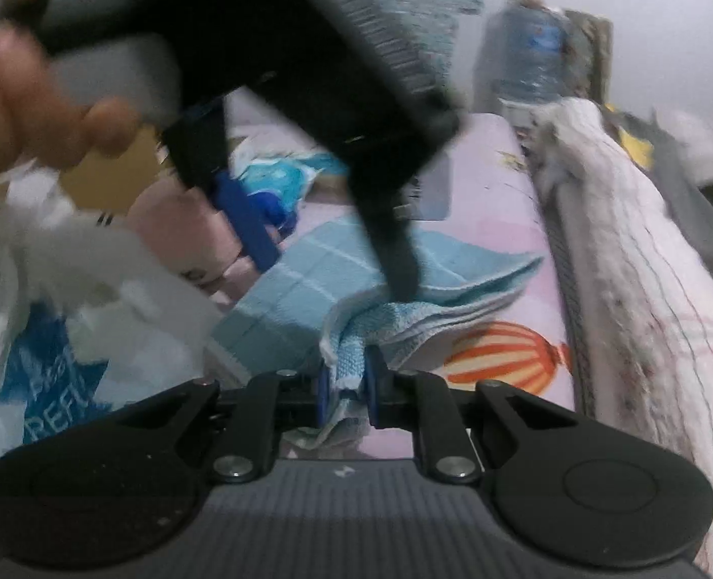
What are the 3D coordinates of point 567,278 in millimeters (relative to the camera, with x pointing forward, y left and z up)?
(231, -145, 5)

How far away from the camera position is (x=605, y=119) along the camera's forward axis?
0.298 meters

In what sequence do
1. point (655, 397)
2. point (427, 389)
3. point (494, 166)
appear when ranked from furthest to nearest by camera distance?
1. point (494, 166)
2. point (655, 397)
3. point (427, 389)

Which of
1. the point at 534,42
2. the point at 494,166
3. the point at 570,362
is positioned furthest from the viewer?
the point at 534,42

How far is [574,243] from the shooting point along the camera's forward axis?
24.3cm

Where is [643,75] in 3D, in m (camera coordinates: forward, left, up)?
(1.037, -1.220, 0.867)

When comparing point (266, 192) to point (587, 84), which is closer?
point (266, 192)

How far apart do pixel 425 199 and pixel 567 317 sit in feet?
0.556

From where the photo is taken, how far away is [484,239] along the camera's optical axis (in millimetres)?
271

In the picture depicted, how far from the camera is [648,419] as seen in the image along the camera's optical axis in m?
0.115

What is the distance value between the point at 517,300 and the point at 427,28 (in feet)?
5.067

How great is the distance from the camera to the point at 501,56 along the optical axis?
48.31 inches

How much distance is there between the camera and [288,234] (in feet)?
0.962

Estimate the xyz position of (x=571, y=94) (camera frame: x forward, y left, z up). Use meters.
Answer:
(1.143, -0.844, 0.737)

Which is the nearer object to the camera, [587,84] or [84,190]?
[84,190]

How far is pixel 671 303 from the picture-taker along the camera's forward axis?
0.455 feet

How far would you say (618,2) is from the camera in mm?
898

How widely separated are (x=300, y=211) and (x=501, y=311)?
0.195 m

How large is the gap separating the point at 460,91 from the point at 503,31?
0.352 meters

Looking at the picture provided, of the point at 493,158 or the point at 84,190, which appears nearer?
the point at 84,190

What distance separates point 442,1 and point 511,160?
1327 mm

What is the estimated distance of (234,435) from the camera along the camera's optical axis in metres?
0.063

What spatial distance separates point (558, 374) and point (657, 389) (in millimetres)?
59
